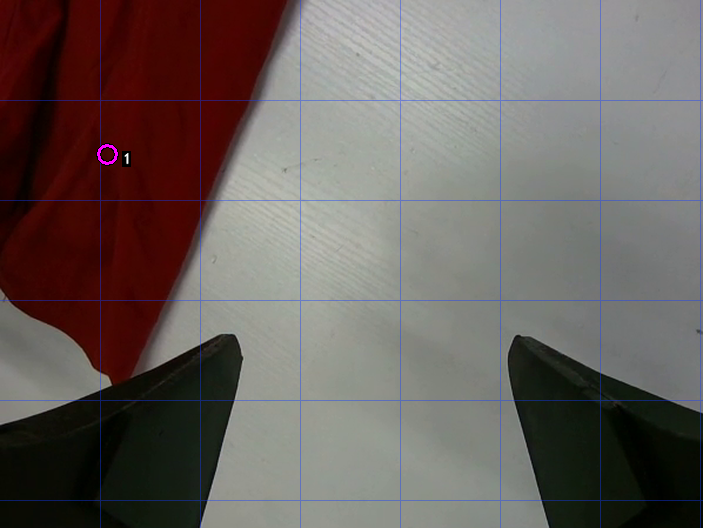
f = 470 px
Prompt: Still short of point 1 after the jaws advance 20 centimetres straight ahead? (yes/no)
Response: No.

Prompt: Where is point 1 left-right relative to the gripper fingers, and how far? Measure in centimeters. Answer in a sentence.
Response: The sideways correction needed to align the end effector with point 1 is 14.8 centimetres left.

